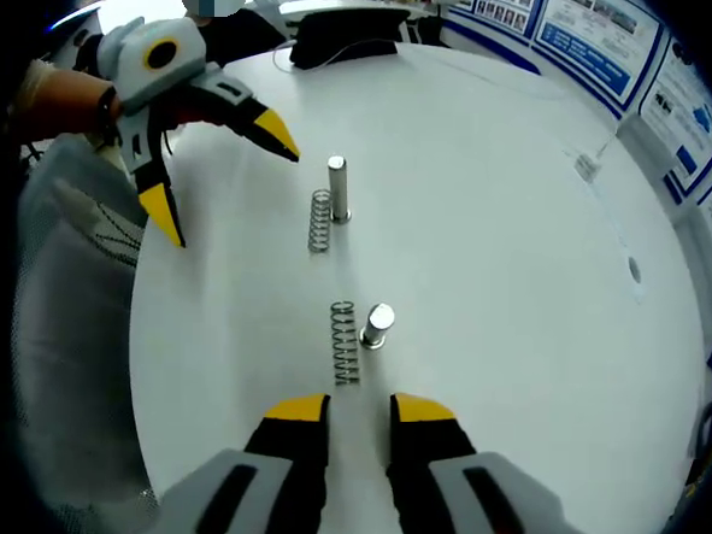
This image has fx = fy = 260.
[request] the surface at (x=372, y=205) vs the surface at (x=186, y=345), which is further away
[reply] surface at (x=372, y=205)
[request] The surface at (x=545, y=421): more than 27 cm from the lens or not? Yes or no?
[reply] no
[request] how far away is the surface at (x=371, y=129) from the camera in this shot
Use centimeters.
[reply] 25.7
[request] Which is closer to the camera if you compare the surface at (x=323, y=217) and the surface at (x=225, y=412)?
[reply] surface at (x=225, y=412)
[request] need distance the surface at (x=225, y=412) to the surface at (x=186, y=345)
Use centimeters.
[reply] 5.9
